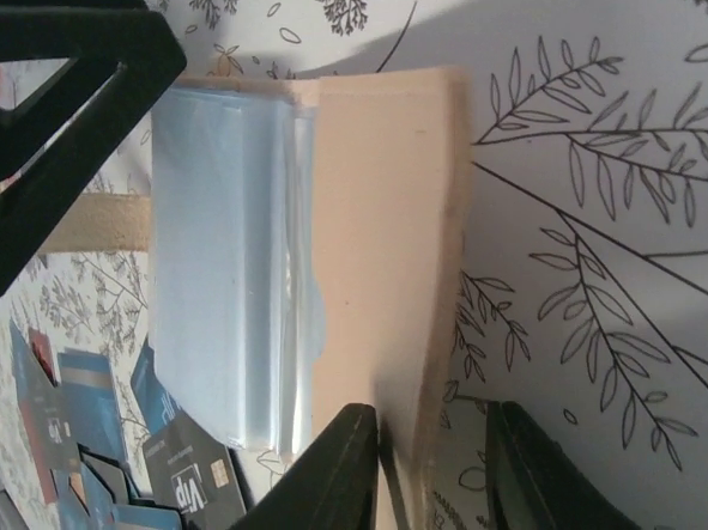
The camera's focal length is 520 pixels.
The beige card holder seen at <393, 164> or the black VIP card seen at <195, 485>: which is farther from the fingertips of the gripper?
the black VIP card
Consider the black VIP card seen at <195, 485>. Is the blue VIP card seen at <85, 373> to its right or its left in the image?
left
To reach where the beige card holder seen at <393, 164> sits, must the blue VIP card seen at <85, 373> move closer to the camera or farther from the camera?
closer
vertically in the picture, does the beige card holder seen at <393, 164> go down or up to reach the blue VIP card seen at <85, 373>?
down
